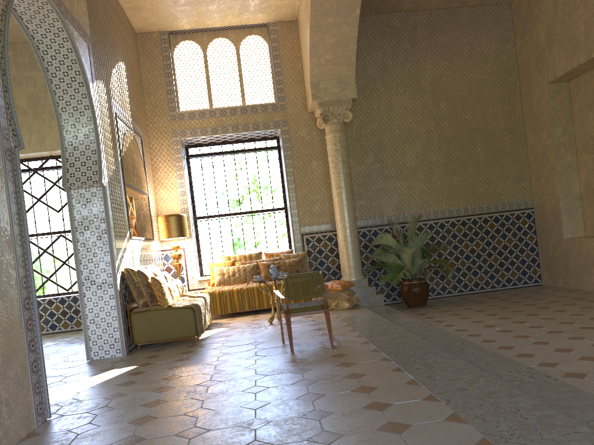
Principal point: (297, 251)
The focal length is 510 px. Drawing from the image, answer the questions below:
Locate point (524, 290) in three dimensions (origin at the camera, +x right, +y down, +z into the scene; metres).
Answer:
(6.42, 1.11, 14.49)

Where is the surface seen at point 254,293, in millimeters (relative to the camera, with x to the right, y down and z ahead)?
(-1092, 1085, 13152)

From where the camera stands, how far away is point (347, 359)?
23.3 ft

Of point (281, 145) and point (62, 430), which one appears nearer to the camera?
point (62, 430)

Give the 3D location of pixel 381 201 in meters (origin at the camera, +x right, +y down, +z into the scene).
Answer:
(2.44, -1.42, 14.76)

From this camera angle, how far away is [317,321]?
426 inches

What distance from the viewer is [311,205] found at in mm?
14608

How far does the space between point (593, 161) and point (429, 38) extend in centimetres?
564

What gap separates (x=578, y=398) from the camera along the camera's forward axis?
5108 mm

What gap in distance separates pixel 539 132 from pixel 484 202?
94.2 inches

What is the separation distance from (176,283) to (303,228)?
4.43 metres

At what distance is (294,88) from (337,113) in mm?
1687

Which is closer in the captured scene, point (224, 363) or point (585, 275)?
point (224, 363)

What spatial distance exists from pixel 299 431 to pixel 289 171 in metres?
10.7

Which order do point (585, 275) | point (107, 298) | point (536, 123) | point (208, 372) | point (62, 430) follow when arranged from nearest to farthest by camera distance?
point (62, 430) → point (208, 372) → point (107, 298) → point (585, 275) → point (536, 123)

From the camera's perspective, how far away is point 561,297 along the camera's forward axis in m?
12.5

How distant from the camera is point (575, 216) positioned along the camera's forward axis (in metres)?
13.8

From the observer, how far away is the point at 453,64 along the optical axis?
14.9m

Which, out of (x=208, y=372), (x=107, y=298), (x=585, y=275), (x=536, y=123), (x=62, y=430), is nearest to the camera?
(x=62, y=430)

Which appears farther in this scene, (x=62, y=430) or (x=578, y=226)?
(x=578, y=226)

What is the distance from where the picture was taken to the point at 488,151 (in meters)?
15.0

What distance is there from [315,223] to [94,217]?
6.78m

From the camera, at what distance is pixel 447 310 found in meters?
12.5
